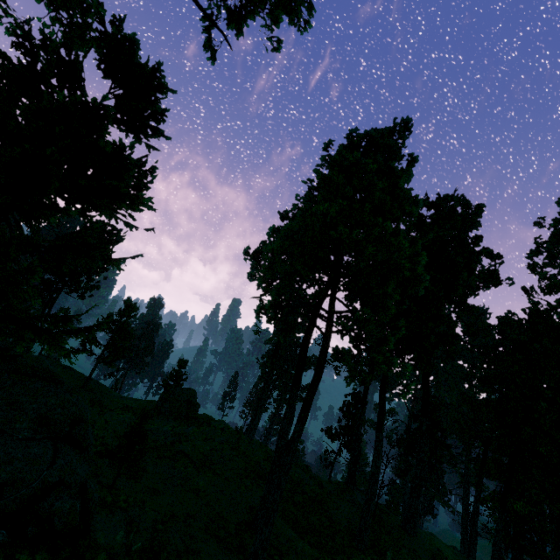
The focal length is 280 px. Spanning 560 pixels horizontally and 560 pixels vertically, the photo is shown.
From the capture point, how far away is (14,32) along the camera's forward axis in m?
7.32

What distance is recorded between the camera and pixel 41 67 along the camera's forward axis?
771cm

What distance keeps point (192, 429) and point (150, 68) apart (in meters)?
27.7

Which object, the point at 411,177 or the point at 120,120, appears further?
the point at 411,177

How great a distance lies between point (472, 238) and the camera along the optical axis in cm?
3862

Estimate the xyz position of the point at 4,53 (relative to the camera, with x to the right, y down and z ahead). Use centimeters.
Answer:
(-701, -576, 713)

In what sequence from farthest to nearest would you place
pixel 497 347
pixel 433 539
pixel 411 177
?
1. pixel 497 347
2. pixel 433 539
3. pixel 411 177

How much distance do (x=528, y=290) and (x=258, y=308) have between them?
1204 inches

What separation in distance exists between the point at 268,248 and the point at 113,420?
24.9 m

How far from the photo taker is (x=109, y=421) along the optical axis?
1046 inches

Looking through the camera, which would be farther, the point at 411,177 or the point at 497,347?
the point at 497,347

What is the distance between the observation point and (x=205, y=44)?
25.8 meters

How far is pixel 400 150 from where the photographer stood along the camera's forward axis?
2297cm

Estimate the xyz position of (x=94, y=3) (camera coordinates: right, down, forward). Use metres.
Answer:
(-5.79, -8.64, 8.77)

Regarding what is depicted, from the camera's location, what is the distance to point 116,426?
26578 millimetres

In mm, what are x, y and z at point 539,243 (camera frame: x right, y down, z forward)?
(32459, -4543, 35031)

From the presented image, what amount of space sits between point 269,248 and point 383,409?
16625 millimetres

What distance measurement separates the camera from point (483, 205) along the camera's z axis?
4062cm

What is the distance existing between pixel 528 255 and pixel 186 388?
151 feet

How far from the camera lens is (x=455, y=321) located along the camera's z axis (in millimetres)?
24078

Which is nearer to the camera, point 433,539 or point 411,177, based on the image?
point 411,177

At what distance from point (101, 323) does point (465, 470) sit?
90616mm

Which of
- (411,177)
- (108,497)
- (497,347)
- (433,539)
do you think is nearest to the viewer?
(108,497)
